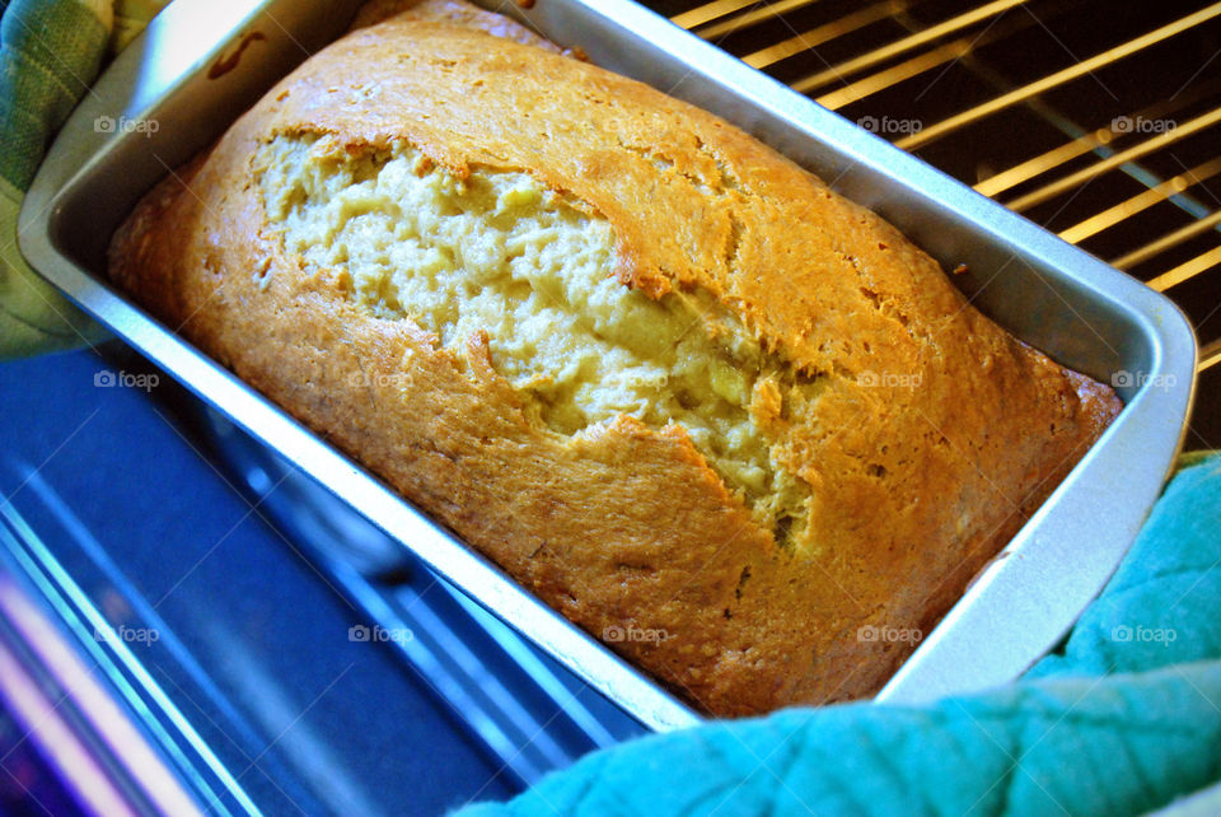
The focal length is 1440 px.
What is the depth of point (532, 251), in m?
0.34
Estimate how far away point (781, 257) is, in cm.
34.0
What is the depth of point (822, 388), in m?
0.33
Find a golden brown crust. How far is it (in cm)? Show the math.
Pixel: (630, 484)
Edges: (195, 163), (1004, 537)
Span in pixels = √((1004 - 195)² + (537 - 163)²) = 891 px
Real span ≈ 21.0 cm
Depth = focal length × real span / span in pixels = 1440 × 21.0 / 891 = 33.9 cm
